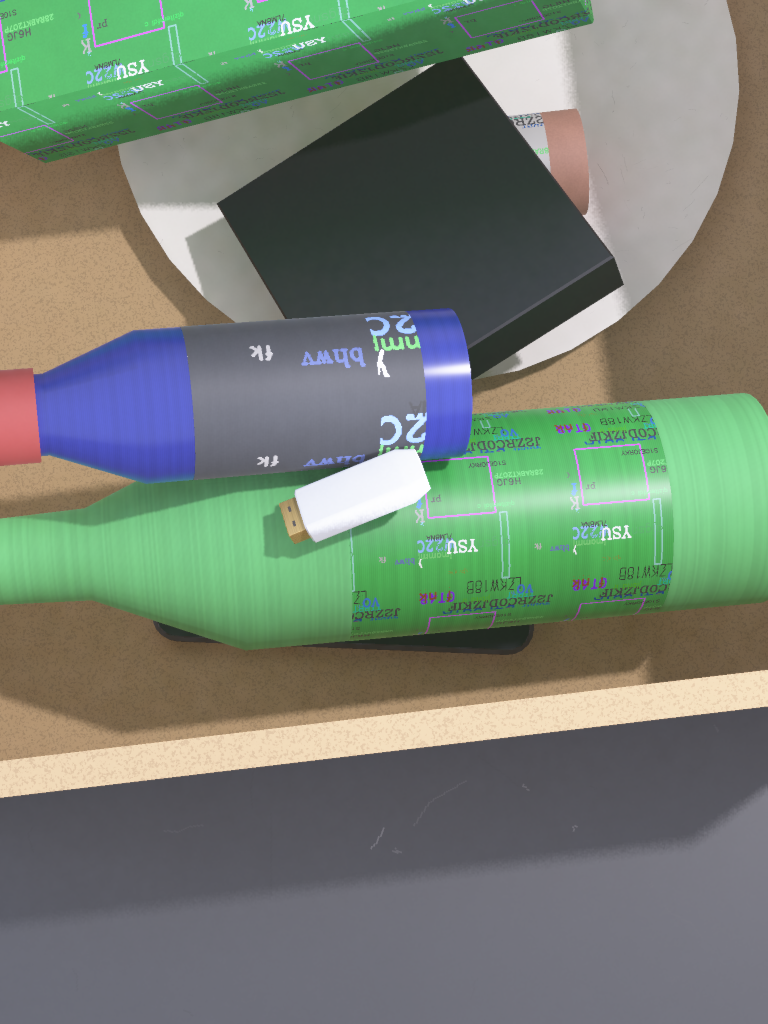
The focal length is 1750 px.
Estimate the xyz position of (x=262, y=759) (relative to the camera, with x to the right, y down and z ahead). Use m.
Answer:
(-0.034, 0.069, 0.490)

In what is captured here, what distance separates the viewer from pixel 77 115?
63.3cm

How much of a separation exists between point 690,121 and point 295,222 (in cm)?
17.8

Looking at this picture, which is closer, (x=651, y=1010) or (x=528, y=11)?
(x=528, y=11)

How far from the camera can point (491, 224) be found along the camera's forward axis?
2.098 ft

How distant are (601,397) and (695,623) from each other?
10.1 cm

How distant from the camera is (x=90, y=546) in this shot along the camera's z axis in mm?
588

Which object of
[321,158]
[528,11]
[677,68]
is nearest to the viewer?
[528,11]

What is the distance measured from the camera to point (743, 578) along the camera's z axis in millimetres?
604

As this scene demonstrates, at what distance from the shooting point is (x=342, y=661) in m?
0.710

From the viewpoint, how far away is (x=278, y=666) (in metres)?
0.710

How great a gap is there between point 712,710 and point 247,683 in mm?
263

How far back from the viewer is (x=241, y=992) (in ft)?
2.281

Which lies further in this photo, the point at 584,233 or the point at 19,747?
the point at 19,747

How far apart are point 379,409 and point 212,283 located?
0.186 metres

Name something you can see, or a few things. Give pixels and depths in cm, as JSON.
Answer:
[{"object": "plug", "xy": [355, 496], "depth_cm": 55.4}]

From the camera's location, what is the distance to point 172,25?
0.599m

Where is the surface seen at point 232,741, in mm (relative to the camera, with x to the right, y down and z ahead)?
(-43, 64, 490)
